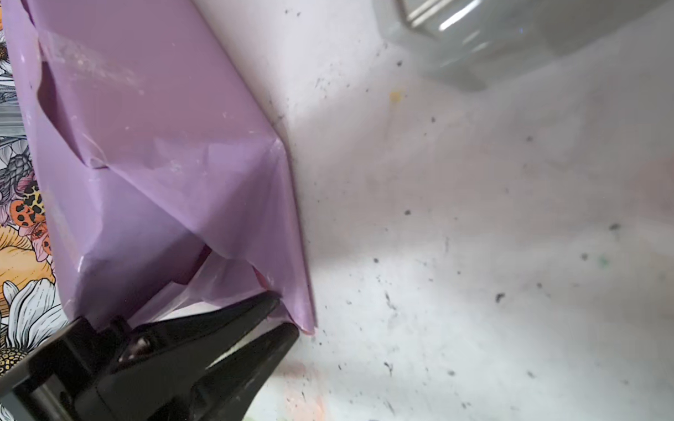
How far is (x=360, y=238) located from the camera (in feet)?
0.483

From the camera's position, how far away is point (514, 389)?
0.378 feet

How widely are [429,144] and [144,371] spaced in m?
0.130

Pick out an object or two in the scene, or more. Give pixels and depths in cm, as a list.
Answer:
- paper [140,69]: 14.5 cm

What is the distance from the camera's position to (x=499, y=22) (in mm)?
77

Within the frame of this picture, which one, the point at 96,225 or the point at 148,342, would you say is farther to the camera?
the point at 148,342

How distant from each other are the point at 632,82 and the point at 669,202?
0.025 meters

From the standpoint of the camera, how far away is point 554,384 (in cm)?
10.7

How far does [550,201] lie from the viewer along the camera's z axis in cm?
10.2

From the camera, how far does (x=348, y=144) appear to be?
144 millimetres

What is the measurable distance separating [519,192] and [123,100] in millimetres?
135

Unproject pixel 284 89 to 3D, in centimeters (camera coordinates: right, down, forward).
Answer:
(-2.4, -4.9, 16.4)

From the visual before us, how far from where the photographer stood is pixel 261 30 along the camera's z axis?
0.168m

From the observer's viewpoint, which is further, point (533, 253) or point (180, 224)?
point (180, 224)

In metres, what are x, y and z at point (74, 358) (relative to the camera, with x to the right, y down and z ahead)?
(-0.114, 0.060, 0.146)

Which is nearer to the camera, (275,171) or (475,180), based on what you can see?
(475,180)

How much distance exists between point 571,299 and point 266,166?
0.380ft

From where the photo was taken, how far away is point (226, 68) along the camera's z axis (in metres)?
0.173
